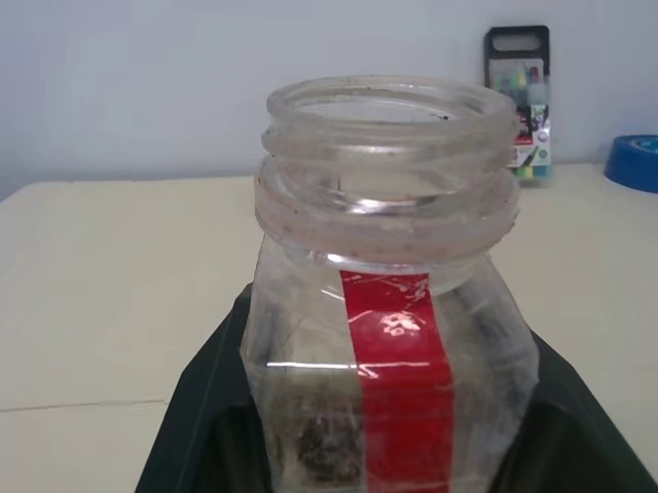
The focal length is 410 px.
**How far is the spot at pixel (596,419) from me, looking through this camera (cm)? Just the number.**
6.3

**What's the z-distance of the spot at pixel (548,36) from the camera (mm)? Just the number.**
505

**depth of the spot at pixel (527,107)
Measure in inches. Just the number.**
19.7

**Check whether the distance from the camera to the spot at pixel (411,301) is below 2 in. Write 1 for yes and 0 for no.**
0

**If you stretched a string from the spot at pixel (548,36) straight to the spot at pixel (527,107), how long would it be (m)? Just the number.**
0.097

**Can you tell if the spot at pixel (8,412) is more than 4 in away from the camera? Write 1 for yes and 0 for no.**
1

